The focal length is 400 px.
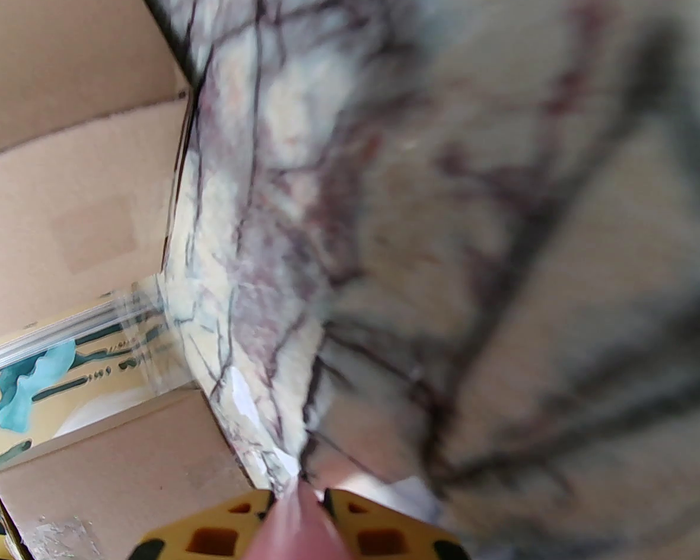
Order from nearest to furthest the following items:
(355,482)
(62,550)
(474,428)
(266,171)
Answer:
(474,428)
(266,171)
(355,482)
(62,550)

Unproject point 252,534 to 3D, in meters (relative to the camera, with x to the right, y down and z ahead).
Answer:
(-0.017, 0.049, 0.063)

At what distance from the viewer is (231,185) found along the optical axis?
4.06 inches

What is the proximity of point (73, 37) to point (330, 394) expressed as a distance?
131 mm

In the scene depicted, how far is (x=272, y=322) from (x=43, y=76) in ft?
0.33

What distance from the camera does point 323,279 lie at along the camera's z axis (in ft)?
0.28

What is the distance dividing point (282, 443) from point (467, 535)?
0.09 metres

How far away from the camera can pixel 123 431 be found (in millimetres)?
195

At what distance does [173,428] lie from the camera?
21.2 centimetres

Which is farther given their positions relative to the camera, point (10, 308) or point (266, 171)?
point (10, 308)

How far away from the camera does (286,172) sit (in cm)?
8.1

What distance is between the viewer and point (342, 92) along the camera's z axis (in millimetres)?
60

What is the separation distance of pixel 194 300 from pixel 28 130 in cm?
11.4

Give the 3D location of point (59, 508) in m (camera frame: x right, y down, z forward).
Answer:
(-0.167, 0.140, 0.155)

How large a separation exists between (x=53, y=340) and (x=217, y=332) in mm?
778

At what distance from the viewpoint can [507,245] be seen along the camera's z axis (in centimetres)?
4.8

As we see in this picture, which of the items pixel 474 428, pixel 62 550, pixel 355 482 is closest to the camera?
pixel 474 428

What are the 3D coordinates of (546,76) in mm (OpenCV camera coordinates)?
(23, -22, 35)

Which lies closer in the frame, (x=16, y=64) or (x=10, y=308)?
(x=16, y=64)

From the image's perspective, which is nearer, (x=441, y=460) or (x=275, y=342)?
(x=441, y=460)

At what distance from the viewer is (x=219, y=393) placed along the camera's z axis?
0.652 ft

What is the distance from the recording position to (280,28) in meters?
0.06

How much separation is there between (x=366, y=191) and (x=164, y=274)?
0.584 feet
